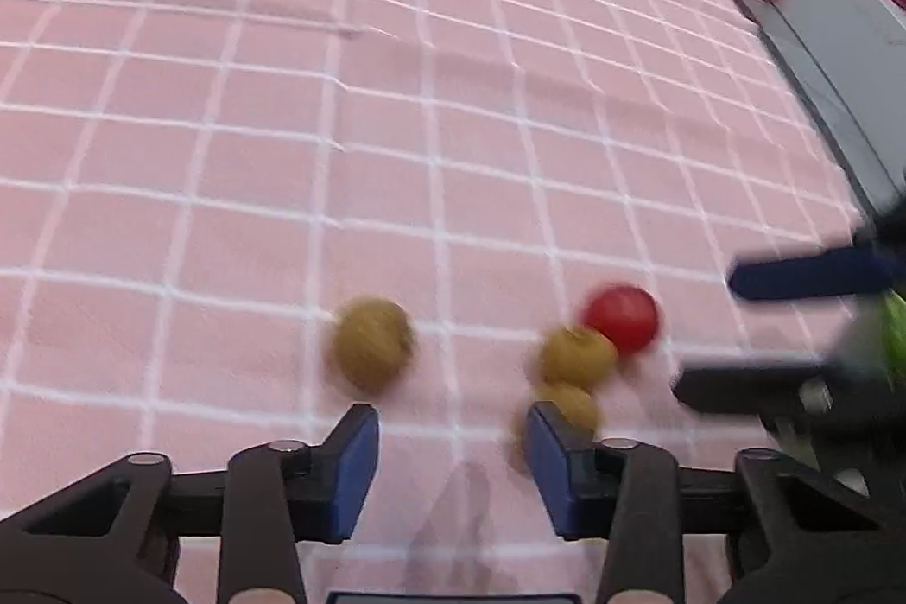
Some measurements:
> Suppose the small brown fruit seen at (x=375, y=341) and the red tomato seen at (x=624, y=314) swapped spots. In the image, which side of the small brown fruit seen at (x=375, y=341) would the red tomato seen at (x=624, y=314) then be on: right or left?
left
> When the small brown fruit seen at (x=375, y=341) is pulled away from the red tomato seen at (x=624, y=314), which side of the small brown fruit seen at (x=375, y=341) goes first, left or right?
left
